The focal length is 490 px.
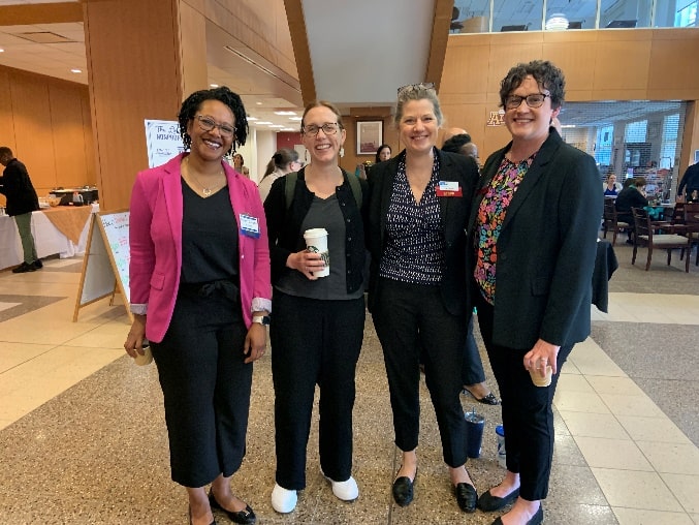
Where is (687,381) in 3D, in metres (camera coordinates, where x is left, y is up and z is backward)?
(-2.31, -0.82, -3.33)

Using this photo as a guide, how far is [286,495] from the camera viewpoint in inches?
79.9

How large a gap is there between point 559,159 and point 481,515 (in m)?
1.46

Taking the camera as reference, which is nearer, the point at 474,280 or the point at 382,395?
the point at 474,280

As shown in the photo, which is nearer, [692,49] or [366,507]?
[366,507]

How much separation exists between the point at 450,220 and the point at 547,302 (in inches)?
18.1

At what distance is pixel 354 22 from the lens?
517 centimetres

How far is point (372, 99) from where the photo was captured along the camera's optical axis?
6.39 meters

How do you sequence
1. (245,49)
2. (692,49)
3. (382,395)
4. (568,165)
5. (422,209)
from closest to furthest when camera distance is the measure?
(568,165) → (422,209) → (382,395) → (245,49) → (692,49)

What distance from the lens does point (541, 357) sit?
1629 mm

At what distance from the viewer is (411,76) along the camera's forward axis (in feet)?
19.8

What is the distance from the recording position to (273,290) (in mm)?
1974

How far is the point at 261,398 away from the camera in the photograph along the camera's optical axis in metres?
3.07

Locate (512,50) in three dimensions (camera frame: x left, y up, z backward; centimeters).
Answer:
(-366, 475, -1090)

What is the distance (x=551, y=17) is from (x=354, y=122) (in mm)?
5607

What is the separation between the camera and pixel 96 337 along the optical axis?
13.9 ft

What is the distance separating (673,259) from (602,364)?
5345 millimetres

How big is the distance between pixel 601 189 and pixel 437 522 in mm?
1427

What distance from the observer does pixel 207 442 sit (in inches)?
69.3

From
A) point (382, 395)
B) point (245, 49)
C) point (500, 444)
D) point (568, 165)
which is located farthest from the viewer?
point (245, 49)

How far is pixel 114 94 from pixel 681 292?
6552mm

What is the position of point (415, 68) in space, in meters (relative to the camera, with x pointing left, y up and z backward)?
(-0.80, 2.34, -5.87)

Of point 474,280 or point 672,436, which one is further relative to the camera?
point 672,436
